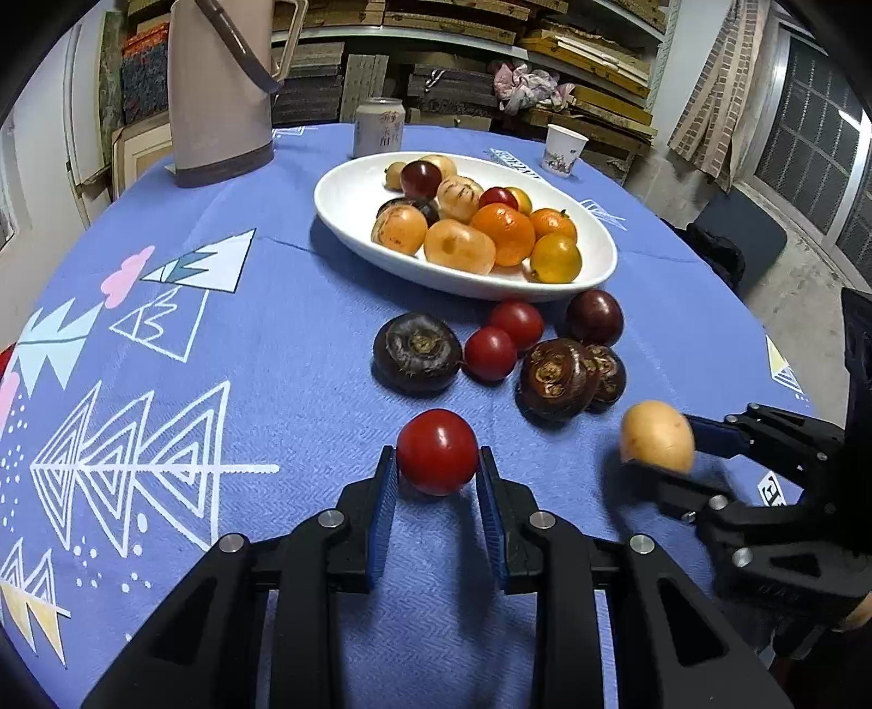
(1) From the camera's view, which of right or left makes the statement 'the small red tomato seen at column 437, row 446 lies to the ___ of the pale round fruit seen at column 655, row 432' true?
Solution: left
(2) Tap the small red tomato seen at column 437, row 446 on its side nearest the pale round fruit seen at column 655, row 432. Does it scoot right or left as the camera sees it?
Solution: left
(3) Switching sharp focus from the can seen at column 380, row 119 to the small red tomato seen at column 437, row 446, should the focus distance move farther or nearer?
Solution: nearer
